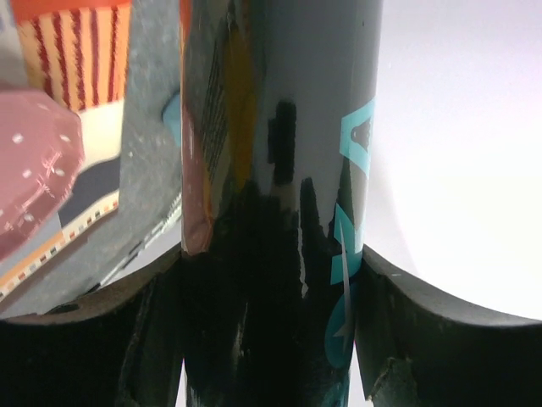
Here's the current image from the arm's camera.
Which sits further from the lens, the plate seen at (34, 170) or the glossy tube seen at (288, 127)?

The plate

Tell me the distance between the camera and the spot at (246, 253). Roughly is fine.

0.09 m

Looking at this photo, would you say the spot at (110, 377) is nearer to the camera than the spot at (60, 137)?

Yes

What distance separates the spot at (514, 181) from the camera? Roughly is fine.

0.59 m

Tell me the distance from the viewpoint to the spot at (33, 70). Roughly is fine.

0.21 m

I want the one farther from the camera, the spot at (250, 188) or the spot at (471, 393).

The spot at (250, 188)

